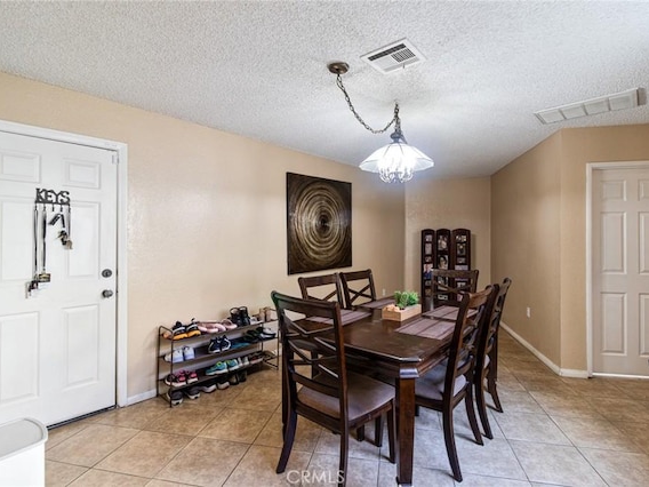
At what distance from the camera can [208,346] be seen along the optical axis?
116 inches

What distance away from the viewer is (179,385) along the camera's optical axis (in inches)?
106

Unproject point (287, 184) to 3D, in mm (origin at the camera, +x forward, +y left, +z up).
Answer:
(3924, 434, 695)

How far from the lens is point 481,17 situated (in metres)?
1.62

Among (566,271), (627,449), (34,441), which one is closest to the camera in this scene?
(34,441)

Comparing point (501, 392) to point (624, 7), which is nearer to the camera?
point (624, 7)

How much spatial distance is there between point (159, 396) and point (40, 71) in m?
2.52

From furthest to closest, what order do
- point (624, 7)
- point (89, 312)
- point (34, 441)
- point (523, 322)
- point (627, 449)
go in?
point (523, 322) → point (89, 312) → point (627, 449) → point (624, 7) → point (34, 441)

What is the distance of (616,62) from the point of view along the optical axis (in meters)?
1.99

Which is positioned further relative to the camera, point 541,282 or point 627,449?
point 541,282

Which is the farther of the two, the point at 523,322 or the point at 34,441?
the point at 523,322

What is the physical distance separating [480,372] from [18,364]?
120 inches

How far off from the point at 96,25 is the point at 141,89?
0.72m

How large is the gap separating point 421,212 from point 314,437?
15.0ft

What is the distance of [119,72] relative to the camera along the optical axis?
2164mm

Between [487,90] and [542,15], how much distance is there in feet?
2.67

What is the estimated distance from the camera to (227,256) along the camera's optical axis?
11.0ft

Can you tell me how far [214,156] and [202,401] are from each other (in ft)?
7.21

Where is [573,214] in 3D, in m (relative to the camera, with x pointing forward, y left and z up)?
(3.21, -2.41, 0.28)

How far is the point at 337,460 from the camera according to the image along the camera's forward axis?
196cm

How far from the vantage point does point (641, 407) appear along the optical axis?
8.37 ft

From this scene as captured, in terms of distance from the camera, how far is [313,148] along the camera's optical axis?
3934mm

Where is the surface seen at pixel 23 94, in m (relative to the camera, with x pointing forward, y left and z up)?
(2.22, 2.00, 0.99)
